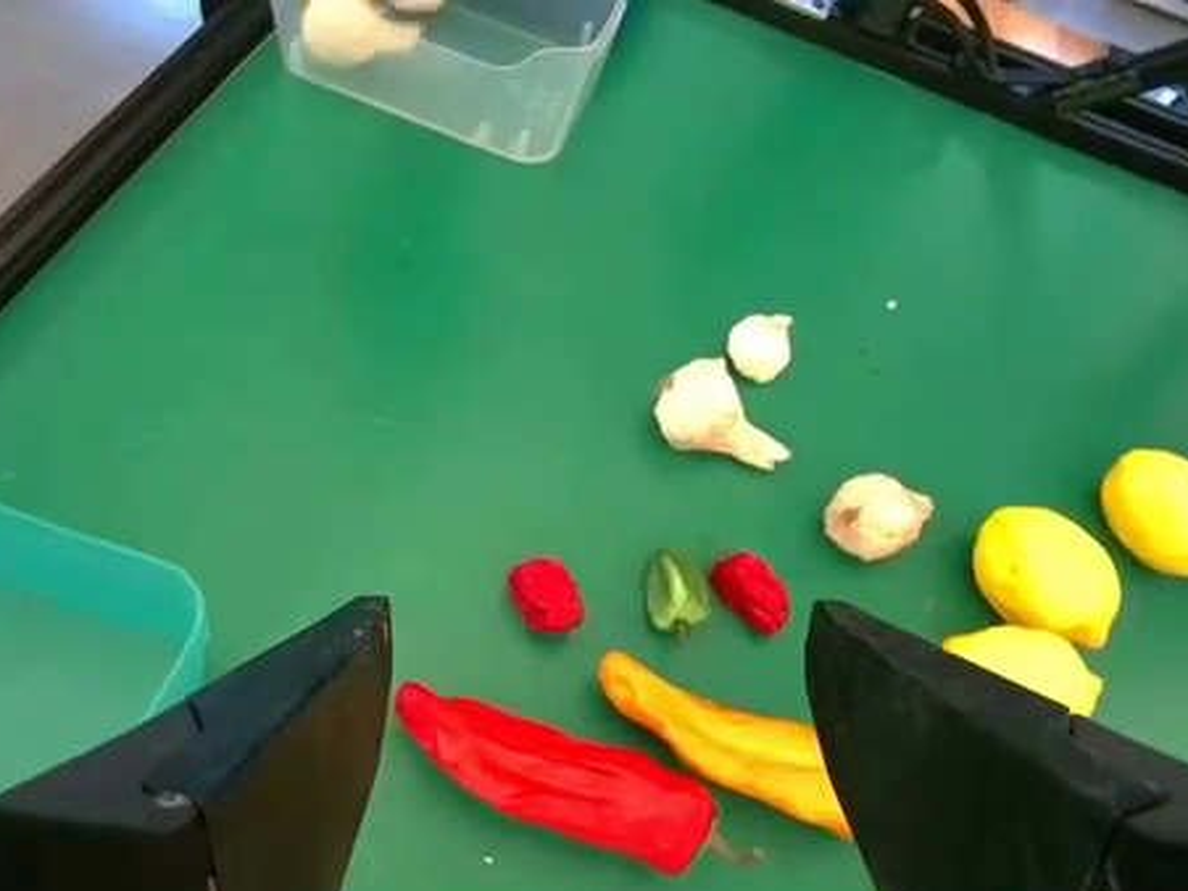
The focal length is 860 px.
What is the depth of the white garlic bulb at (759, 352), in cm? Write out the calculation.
Actual span ≈ 3.5 cm
Endpoints: (759, 315), (759, 380)
Span in pixels = 380 - 315 = 65 px
Depth = focal length × actual span / span in pixels = 860 × 3.5 / 65 = 46.3 cm
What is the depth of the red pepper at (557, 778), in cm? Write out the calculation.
Actual span ≈ 11.8 cm
Endpoints: (403, 723), (713, 835)
Span in pixels = √((713 - 403)² + (835 - 723)²) = 330 px
Depth = focal length × actual span / span in pixels = 860 × 11.8 / 330 = 30.8 cm
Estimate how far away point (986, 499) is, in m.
0.441
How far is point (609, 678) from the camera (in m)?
0.334
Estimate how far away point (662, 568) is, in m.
0.371
